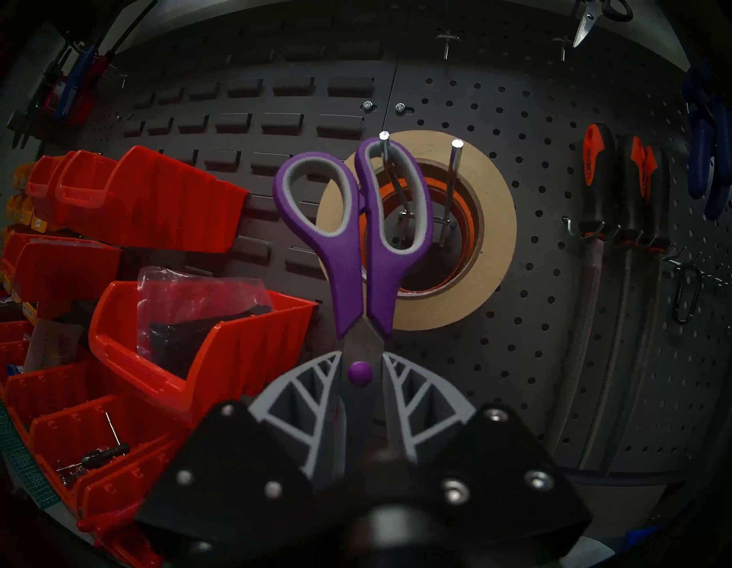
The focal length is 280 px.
**Compute the depth of the cream masking tape roll near (494, 238) in camera coordinates. (Unit: cm) Use a full sentence.**
Relative to the camera, the cream masking tape roll near (494, 238) sits at a depth of 14.3 cm.

**Give me the range from the camera to pixel (582, 437). (Unit: cm) Use a full sentence.**
From the viewpoint of this photo, pixel (582, 437) is 21.8 cm away.

**For this image, determine the depth of pixel (94, 185). (Unit: cm) Use a full sentence.**
Seen from the camera, pixel (94, 185) lies at a depth of 21.0 cm.

**What's the as-the-crow-flies distance from pixel (133, 431) to the cream masking tape roll near (494, 238)? (Unit: cm) Use a full sentence.**
The segment joining pixel (133, 431) and the cream masking tape roll near (494, 238) has a length of 43.2 cm.

**Does pixel (440, 20) appear closer to the camera than pixel (280, 43) in this picture? Answer yes or no.**
Yes.

**how far away is pixel (582, 437) from pixel (611, 296)
(Unit: cm) Use a full sentence.**
A string stretched from pixel (611, 296) to pixel (582, 437) would measure 13.4 cm.

**camera to pixel (611, 296) distance pls
(Unit: cm) Use a full sentence.**
Relative to the camera, pixel (611, 296) sits at a depth of 22.1 cm.

